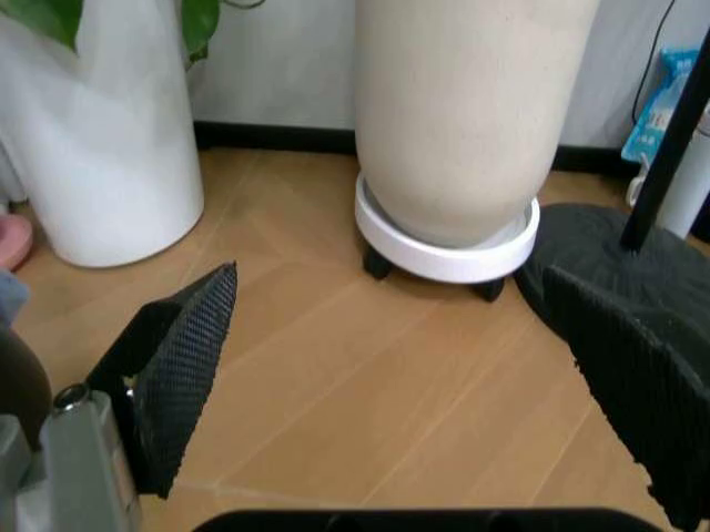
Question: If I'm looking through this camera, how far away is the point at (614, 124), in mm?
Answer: 997 millimeters

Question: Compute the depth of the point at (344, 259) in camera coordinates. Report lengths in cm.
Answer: 78.4 centimeters

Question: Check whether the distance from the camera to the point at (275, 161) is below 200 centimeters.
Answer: Yes

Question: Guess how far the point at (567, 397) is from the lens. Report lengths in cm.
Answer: 57.9 centimeters

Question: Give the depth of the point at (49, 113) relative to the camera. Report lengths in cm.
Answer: 58.9 centimeters

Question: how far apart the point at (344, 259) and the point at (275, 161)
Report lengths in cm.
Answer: 41.8 centimeters

